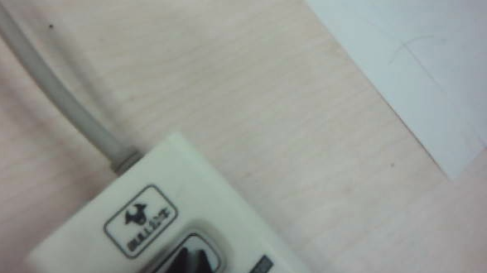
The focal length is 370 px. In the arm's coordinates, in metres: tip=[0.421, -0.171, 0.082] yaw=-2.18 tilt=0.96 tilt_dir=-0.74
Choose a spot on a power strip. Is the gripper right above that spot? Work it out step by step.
Power strip: pixel (171, 203)
Where the gripper would land: (179, 264)
Gap right in the image ≈ -0.006 m
Gap up in the image ≈ 0.014 m
Image right, in the arm's axes = (cos(yaw), sin(yaw)) = (cos(-2.18), sin(-2.18)) = (-0.572, -0.820)
Image up, in the arm's axes = (-sin(yaw), cos(yaw)) = (0.820, -0.572)
Move = gap right × image right + gap up × image up = -0.006 × (-0.572, -0.820) + 0.014 × (0.820, -0.572) = (0.015, -0.003) m
New position = tip + move = (0.421, -0.171) + (0.015, -0.003) = (0.436, -0.174) m
Length of the move = √(0.015² + (-0.003)²) = 0.015 m
Lined up (within 0.02 m)? 0.015 < 0.02, so yes
